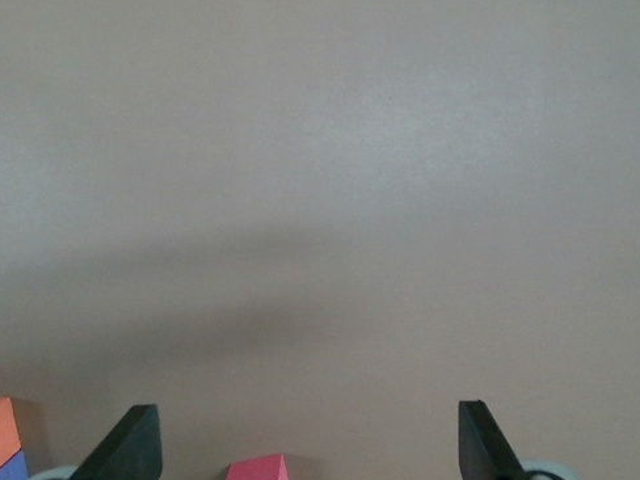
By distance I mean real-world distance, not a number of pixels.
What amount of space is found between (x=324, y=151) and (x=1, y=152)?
0.35 m

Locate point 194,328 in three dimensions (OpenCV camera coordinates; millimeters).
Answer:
(-139, 98, 574)

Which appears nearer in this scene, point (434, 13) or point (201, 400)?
point (434, 13)

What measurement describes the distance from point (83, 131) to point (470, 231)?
434 mm

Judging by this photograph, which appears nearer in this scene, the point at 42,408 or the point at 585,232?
the point at 585,232

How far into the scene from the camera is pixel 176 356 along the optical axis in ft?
1.90

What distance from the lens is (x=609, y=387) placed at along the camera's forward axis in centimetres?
57.1

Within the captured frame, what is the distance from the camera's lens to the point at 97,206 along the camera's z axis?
0.56 m

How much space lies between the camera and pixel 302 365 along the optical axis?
0.58 meters

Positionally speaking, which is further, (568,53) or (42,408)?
(42,408)

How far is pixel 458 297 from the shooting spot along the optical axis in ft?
1.85

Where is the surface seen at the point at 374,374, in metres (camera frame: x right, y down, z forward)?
(0.062, 0.152, 0.576)

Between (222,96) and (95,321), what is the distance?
0.29 m

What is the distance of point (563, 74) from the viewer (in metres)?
0.53

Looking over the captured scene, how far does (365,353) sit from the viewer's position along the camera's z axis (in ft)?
1.88

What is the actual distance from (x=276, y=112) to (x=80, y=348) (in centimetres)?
34.1

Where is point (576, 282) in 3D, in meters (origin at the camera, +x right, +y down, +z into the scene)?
(0.289, 0.048, 0.558)

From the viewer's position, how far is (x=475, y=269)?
0.56 m

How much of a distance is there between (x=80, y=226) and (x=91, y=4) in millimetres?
236

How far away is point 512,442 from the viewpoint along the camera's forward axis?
1.907ft

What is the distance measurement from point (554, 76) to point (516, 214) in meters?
0.15
